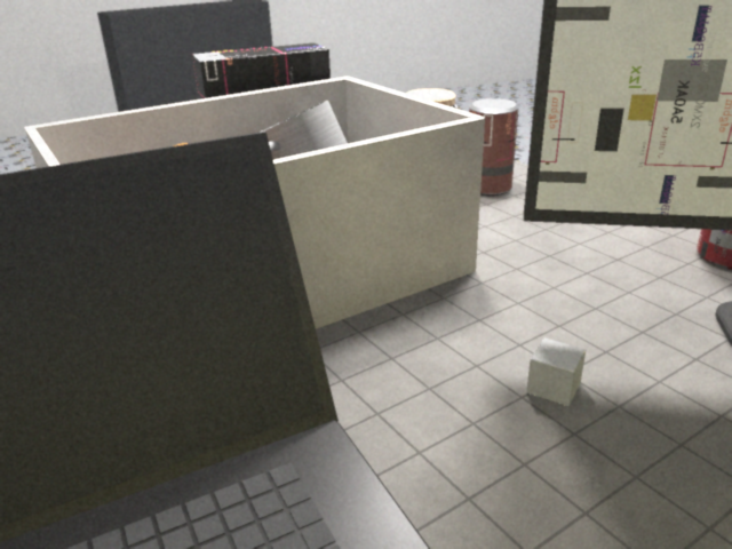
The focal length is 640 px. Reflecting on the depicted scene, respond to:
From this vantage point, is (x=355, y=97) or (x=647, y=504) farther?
(x=355, y=97)

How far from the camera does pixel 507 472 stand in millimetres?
444

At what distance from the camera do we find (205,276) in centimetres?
44.4

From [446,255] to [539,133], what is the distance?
20.7 centimetres

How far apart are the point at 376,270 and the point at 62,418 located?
31.4 cm

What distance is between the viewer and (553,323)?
0.609m

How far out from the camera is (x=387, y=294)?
2.116 feet

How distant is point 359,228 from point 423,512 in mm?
270

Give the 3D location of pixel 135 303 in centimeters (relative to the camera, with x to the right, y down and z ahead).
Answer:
(-15.3, 1.9, 42.5)

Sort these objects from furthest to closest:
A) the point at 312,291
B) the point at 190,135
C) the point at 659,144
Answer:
the point at 190,135 → the point at 312,291 → the point at 659,144

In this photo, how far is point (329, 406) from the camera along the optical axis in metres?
0.478

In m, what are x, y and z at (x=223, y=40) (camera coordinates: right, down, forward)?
(-0.551, -0.905, 2.472)

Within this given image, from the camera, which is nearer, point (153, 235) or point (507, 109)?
point (153, 235)

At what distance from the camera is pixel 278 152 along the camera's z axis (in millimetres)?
678

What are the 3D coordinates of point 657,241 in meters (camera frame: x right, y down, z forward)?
(0.344, -0.039, 0.756)

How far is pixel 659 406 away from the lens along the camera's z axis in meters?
0.499

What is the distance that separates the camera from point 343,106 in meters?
0.824

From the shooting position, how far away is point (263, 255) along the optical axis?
0.461m

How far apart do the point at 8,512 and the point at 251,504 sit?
14.7cm

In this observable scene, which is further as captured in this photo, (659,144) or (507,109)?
(507,109)

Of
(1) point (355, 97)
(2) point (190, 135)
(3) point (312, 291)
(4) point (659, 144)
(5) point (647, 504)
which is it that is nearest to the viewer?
(5) point (647, 504)

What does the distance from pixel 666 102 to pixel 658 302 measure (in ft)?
0.796

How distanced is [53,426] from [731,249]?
656mm
